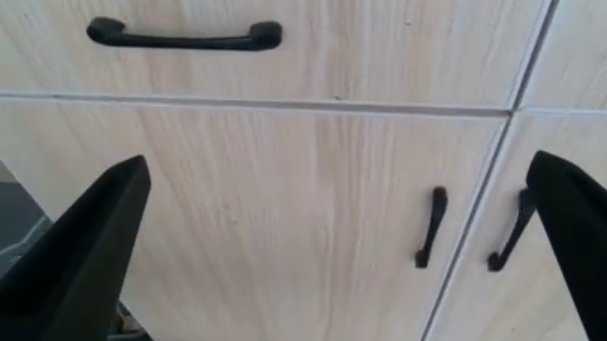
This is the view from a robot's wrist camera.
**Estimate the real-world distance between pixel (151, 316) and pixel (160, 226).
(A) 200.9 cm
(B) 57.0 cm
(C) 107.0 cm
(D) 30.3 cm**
(D)

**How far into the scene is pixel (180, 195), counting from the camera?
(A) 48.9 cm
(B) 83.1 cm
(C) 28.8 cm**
(A)

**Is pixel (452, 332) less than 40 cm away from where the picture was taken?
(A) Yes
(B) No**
(B)

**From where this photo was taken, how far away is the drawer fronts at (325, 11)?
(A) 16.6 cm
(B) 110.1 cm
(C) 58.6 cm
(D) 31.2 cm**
(D)

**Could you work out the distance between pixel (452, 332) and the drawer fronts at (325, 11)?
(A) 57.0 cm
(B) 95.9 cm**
(A)

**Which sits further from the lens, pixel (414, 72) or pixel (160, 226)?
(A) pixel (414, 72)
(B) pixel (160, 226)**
(B)

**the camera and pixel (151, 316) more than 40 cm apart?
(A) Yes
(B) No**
(A)

